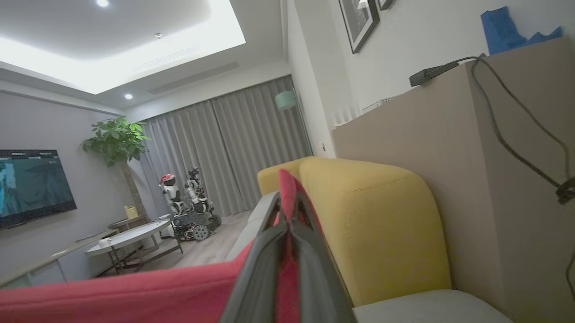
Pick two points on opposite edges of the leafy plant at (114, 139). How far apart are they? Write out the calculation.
Real size ~ 60.9 cm
Opposite edges: (110, 119), (120, 161)
Apparent size = sqrt((120 - 110)**2 + (161 - 119)**2) = 43 px
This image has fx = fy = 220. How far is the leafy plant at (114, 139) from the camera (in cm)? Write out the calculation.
Depth = focal length * real size / apparent size = 220 * 60.9 / 43 = 311.6 cm
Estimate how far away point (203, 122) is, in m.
3.892
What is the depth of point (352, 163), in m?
1.044
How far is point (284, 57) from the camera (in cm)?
372.2
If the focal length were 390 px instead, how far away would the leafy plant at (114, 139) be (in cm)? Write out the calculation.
Depth = focal length * real size / apparent size = 390 * 60.9 / 43 = 552.3 cm
